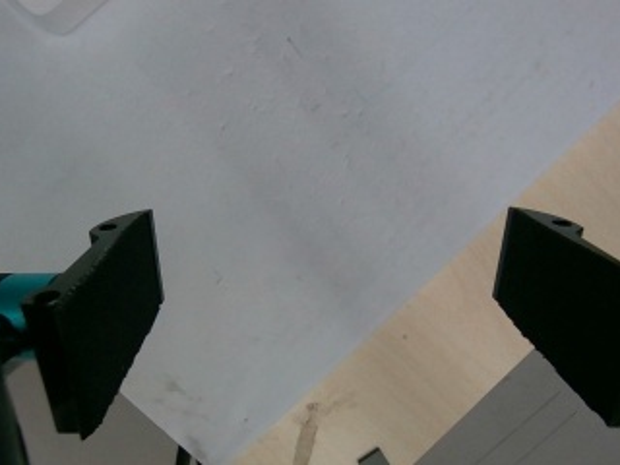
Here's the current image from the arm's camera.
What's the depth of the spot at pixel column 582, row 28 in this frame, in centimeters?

The spot at pixel column 582, row 28 sits about 30.4 cm away.

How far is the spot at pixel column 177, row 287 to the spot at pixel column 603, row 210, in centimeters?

About 33.1 cm, straight-line.

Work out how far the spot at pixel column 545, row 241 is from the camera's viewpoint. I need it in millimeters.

About 90 mm.

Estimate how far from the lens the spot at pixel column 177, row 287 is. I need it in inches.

About 10.7 in from the camera.

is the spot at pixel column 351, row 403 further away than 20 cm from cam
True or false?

True.

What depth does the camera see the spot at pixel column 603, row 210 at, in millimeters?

344 mm or so.

